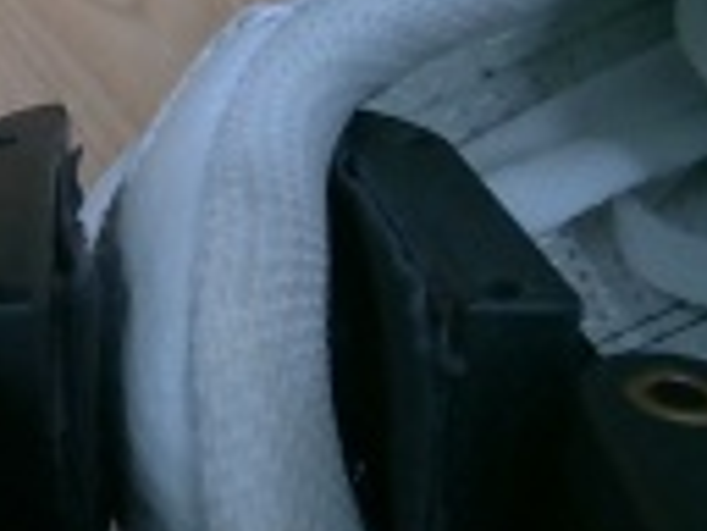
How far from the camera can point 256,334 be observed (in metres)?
0.08

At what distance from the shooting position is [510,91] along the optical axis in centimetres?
13.2

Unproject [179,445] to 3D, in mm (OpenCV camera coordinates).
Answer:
(-11, 11, 78)

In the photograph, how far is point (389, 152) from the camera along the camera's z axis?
0.09 meters

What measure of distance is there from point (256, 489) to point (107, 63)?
0.351 feet

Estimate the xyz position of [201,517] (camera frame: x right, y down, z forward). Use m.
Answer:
(-0.010, 0.015, 0.075)

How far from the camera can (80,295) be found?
8.0cm

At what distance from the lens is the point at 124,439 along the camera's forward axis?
3.26 inches

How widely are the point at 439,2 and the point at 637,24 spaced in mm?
45

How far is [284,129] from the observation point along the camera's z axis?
85 mm

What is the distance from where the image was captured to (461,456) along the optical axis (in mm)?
77

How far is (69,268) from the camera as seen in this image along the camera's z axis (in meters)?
0.08

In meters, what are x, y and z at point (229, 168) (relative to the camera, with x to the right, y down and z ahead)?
(-0.009, -0.007, 0.084)

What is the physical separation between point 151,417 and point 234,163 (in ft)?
0.06

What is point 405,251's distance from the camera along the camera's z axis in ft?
0.26
